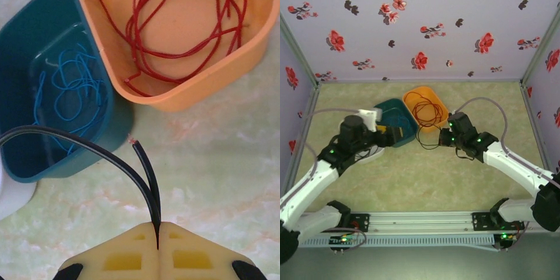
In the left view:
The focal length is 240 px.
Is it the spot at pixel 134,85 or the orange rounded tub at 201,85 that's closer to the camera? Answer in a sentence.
Checking the spot at pixel 134,85 against the orange rounded tub at 201,85, the one with less depth is the orange rounded tub at 201,85.
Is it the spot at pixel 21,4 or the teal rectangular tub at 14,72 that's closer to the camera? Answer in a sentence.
Checking the spot at pixel 21,4 against the teal rectangular tub at 14,72, the one with less depth is the teal rectangular tub at 14,72.
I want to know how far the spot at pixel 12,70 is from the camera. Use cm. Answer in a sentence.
The camera is separated from the spot at pixel 12,70 by 38.1 cm.
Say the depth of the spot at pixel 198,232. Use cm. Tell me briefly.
The depth of the spot at pixel 198,232 is 23.5 cm.
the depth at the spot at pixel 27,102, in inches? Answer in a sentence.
The estimated depth of the spot at pixel 27,102 from the camera is 14.8 in.
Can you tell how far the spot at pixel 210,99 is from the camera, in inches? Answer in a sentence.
Looking through the camera, the spot at pixel 210,99 is about 10.2 in away.
